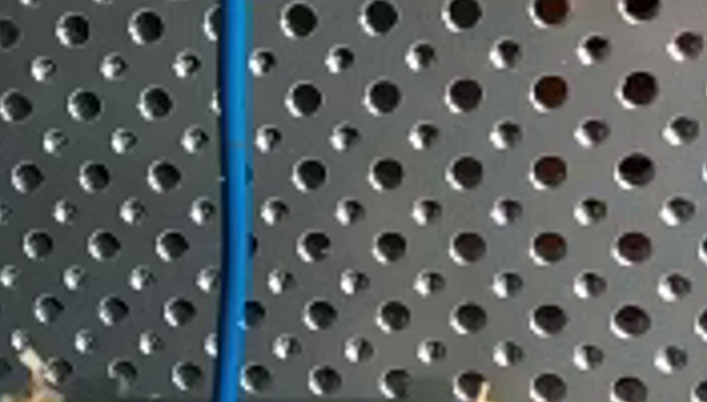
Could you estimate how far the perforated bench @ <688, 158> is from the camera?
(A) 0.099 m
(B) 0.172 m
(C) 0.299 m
C
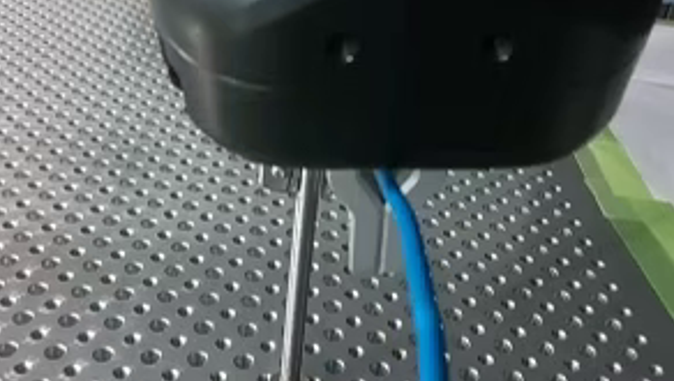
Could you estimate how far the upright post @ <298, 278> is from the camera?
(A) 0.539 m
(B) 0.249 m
B
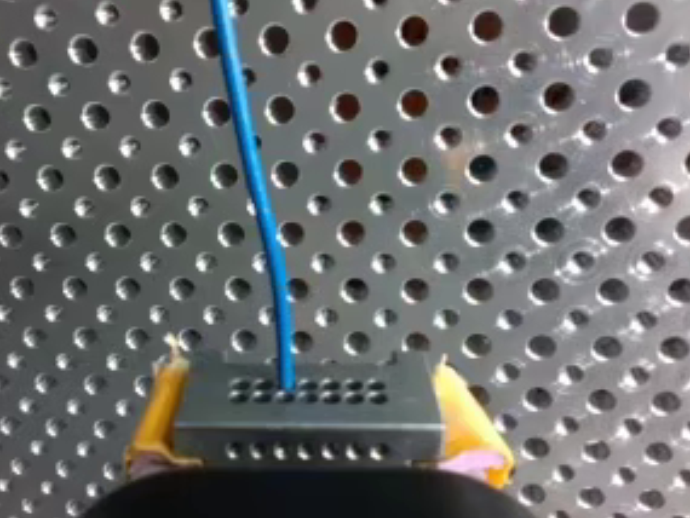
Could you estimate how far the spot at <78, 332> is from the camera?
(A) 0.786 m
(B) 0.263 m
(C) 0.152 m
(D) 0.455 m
B
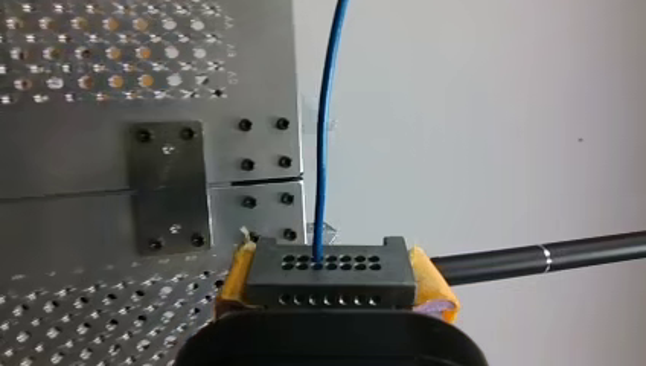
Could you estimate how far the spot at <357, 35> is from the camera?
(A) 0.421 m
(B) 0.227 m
A
